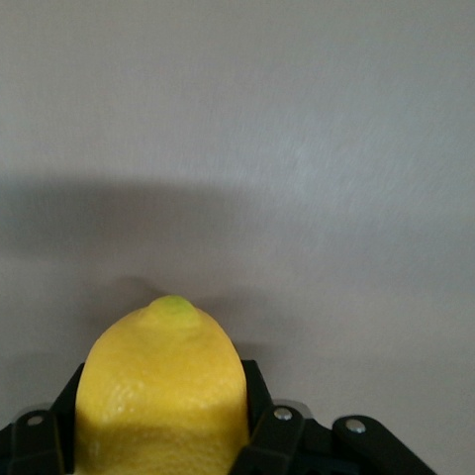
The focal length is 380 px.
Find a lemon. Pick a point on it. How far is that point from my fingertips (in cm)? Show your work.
Where the fingertips would meet: pixel (168, 378), depth ~ 16.4 cm
Lemon: pixel (161, 395), depth ~ 11.3 cm
Forward = object depth - fingertip depth = 11.3 - 16.4 = -5.1 cm
Right of the fingertips ~ 0.1 cm
Down from the fingertips ~ -1.4 cm
Straight-line distance = sqrt(forward**2 + right**2 + down**2) = sqrt((-5.1)**2 + 0.1**2 + (-1.4)**2) = 5.3 cm
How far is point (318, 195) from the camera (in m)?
0.161
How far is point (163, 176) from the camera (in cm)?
16.1
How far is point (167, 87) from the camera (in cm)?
15.6
